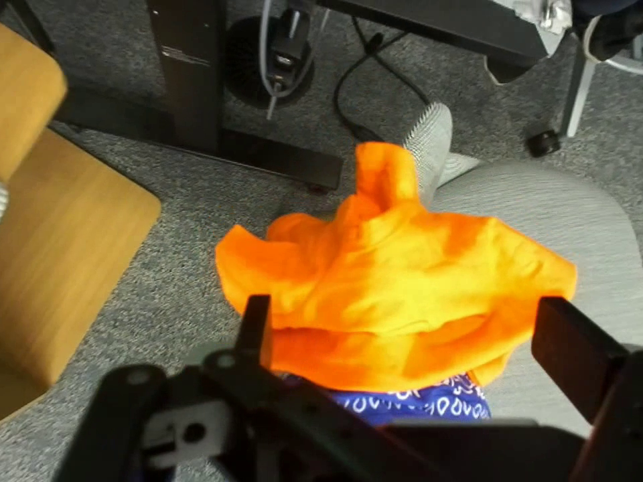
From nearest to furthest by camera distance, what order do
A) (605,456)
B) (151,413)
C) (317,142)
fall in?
(605,456)
(151,413)
(317,142)

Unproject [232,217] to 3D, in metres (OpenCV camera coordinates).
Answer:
(-0.197, -0.053, 1.085)

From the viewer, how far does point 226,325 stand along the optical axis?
105.9cm

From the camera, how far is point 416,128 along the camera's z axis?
32.8cm

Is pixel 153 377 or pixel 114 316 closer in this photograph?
pixel 153 377

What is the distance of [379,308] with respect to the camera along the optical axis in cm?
27.4

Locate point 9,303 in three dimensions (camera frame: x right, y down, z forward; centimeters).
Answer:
(-61.8, 12.4, 96.1)

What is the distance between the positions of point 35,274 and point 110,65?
18.64 inches

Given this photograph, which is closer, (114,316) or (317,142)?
(114,316)

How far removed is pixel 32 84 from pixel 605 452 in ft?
1.466

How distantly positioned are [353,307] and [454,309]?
63 millimetres

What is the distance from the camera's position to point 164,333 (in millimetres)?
1032

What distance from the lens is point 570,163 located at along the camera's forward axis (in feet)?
4.201

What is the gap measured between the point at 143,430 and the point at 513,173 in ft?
2.238

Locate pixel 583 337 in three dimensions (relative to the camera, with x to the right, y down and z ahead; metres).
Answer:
(0.071, 0.026, 0.134)

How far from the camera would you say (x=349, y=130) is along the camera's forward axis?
1.167 m

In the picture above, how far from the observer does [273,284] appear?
29.4cm

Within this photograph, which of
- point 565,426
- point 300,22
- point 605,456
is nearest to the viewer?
point 605,456

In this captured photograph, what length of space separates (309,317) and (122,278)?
0.850m

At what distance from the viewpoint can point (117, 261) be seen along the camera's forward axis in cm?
101.2

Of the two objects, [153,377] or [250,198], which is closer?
[153,377]

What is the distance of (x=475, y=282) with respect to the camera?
297 millimetres

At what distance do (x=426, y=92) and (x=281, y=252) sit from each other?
103.1 cm
